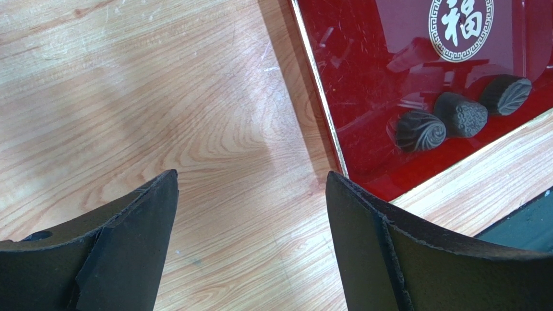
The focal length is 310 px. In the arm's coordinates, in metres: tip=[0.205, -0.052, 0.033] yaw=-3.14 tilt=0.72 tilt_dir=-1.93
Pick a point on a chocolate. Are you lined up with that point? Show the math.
Chocolate: at (420, 130)
Going straight down, the gripper lands at: (236, 164)
Error right in the image: about 0.115 m
Error up in the image: about 0.018 m
Image right, in the arm's axes = (cos(yaw), sin(yaw)) = (cos(-3.14), sin(-3.14)) = (-1.000, -0.002)
Image up, in the arm's axes = (-sin(yaw), cos(yaw)) = (0.002, -1.000)
Move = error right * image right + error up * image up = 0.115 * (-1.000, -0.002) + 0.018 * (0.002, -1.000) = (-0.115, -0.018) m
New position = tip + move = (0.205, -0.052) + (-0.115, -0.018) = (0.090, -0.070) m
Distance to move = sqrt((-0.115)^2 + (-0.018)^2) = 0.116 m
Lined up (within 0.02 m)? 0.116 >= 0.02, so no
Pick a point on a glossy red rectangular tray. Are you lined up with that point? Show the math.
Glossy red rectangular tray: at (373, 12)
Going straight down, the gripper lands at: (236, 164)
Error right in the image: about 0.081 m
Error up in the image: about 0.086 m
Image right, in the arm's axes = (cos(yaw), sin(yaw)) = (cos(-3.14), sin(-3.14)) = (-1.000, -0.002)
Image up, in the arm's axes = (-sin(yaw), cos(yaw)) = (0.002, -1.000)
Move = error right * image right + error up * image up = 0.081 * (-1.000, -0.002) + 0.086 * (0.002, -1.000) = (-0.081, -0.086) m
New position = tip + move = (0.205, -0.052) + (-0.081, -0.086) = (0.124, -0.138) m
Distance to move = sqrt((-0.081)^2 + (-0.086)^2) = 0.118 m
Lined up (within 0.02 m)? 0.118 >= 0.02, so no
